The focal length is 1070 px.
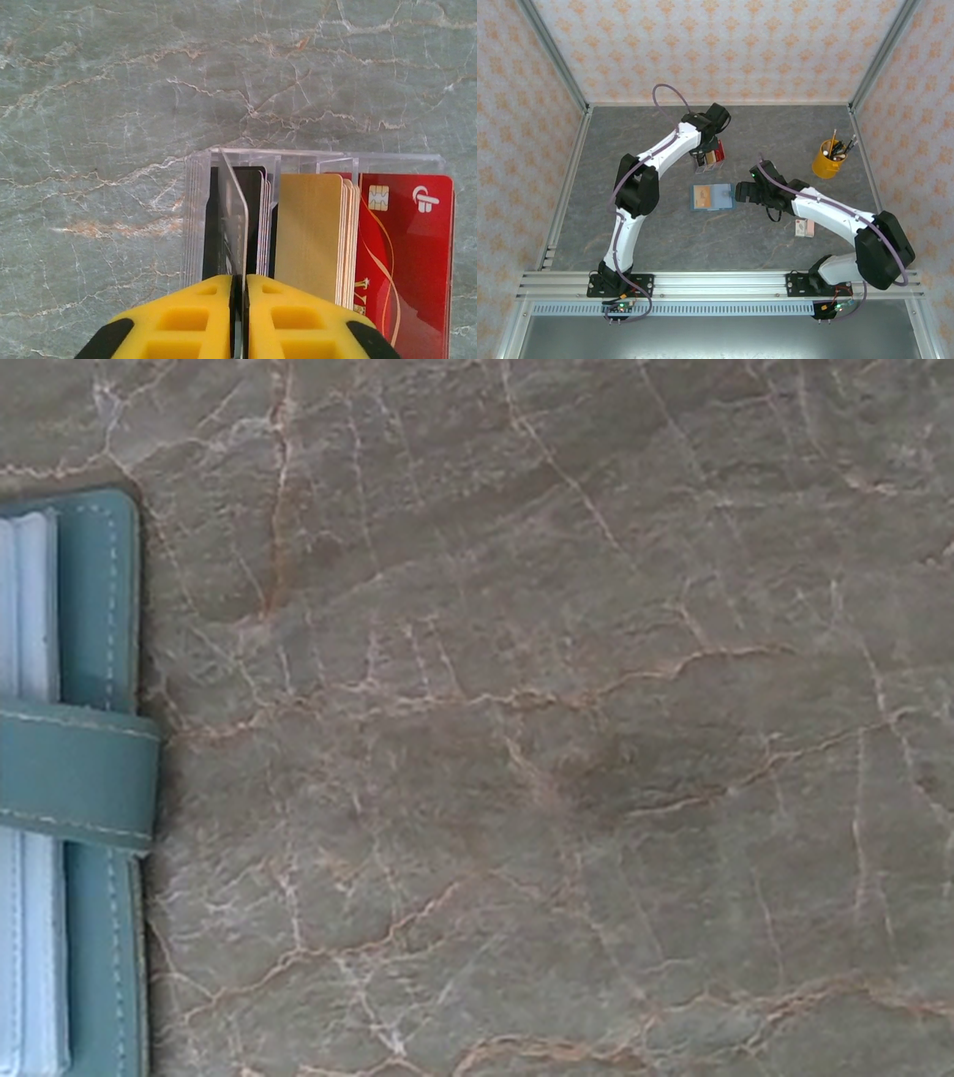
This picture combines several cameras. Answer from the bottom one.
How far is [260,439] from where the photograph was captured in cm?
17.9

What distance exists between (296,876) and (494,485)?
0.232 feet

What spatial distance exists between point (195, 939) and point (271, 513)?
0.238 feet

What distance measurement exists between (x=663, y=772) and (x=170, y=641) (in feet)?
0.278

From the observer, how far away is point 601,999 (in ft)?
0.537

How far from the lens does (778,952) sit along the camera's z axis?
160 millimetres

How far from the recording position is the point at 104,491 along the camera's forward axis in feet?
0.587

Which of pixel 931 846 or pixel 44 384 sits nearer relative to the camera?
pixel 931 846

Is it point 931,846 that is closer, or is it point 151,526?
point 931,846

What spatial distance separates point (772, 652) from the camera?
0.163m

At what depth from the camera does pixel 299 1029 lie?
17.1 centimetres

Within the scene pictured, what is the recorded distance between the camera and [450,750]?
0.558 feet

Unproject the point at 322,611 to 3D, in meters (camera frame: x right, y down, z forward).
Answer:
(-0.026, -0.018, 0.175)

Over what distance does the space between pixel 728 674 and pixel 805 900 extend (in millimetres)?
35

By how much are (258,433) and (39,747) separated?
64mm

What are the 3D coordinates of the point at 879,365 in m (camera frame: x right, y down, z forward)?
(0.059, -0.052, 0.164)

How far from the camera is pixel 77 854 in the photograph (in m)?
0.172

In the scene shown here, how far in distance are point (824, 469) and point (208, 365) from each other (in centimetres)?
10.2

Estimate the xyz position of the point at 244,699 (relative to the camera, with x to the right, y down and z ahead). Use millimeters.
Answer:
(-39, -3, 176)

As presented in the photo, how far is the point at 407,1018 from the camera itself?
16.8cm
